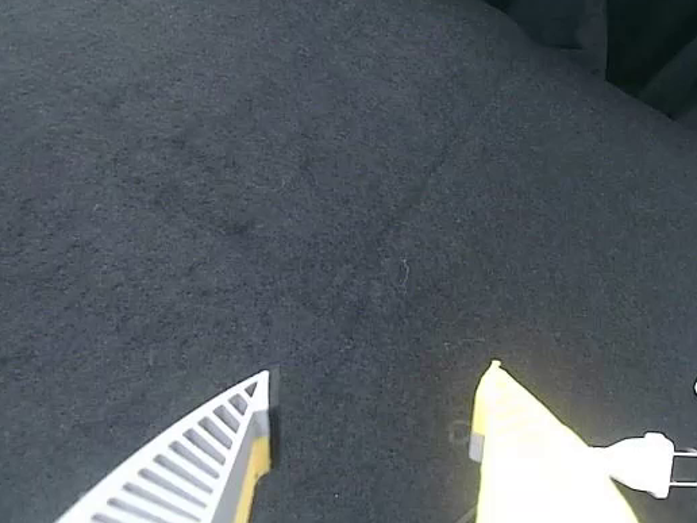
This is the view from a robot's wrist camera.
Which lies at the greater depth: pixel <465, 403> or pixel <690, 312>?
pixel <690, 312>
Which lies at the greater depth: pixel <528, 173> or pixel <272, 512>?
pixel <528, 173>
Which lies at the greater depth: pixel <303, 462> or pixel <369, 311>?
pixel <369, 311>
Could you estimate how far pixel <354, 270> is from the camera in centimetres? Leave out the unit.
26.9
